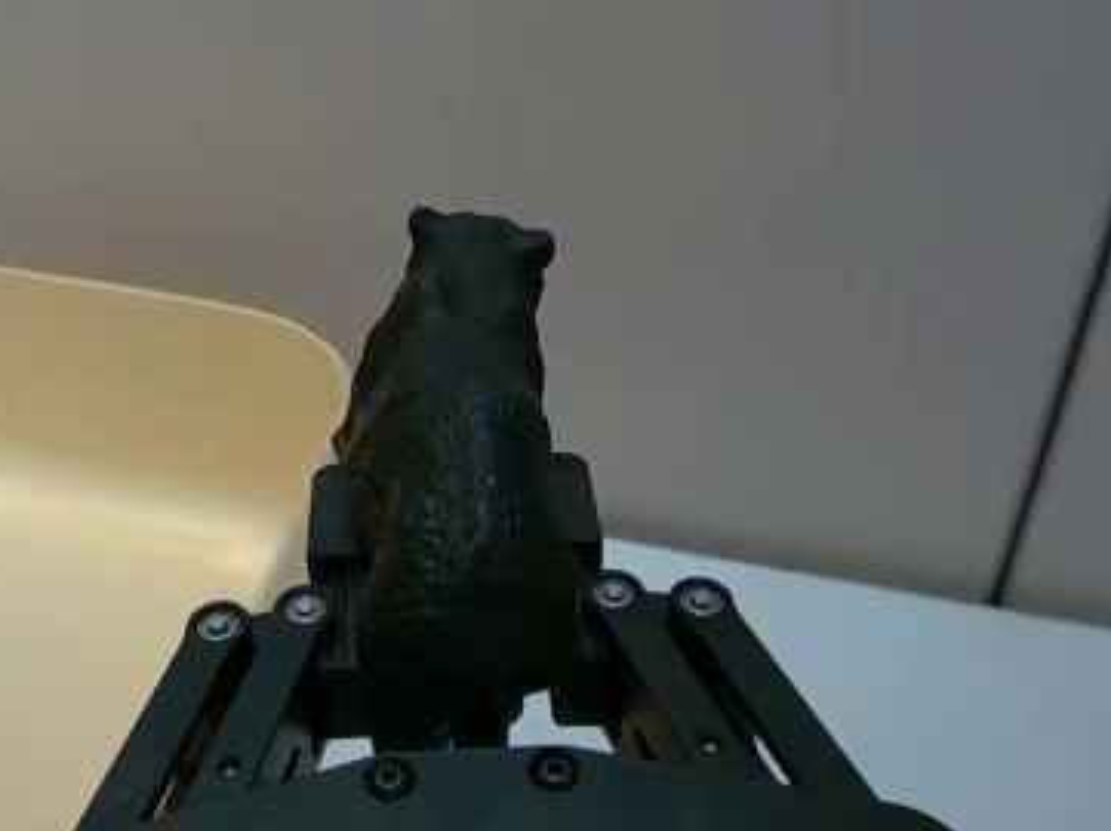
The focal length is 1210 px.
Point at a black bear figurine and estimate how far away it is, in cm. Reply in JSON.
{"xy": [441, 441], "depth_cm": 15.2}
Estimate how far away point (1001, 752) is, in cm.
35.6
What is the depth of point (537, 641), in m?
0.143
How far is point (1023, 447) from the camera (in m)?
0.394
